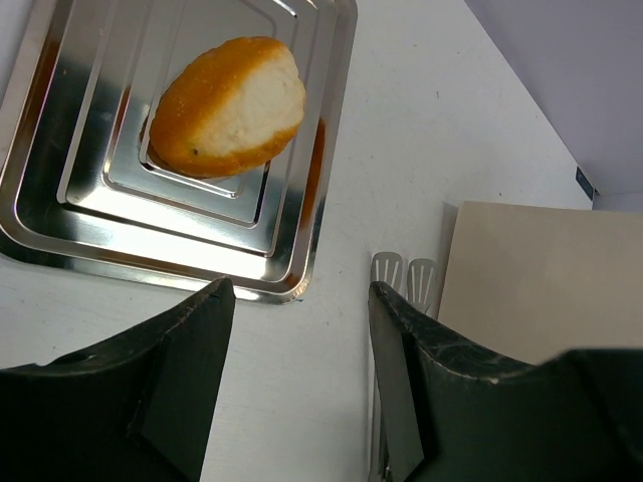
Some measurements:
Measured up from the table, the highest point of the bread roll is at 0.063 m.
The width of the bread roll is 0.091 m.
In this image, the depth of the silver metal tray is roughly 0.277 m.
